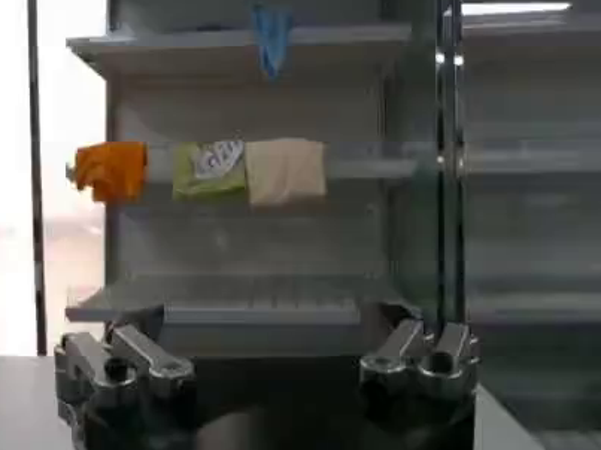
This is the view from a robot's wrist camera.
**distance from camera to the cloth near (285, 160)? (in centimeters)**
122.9 centimeters.

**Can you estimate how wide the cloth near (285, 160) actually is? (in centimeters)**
18.4 centimeters.

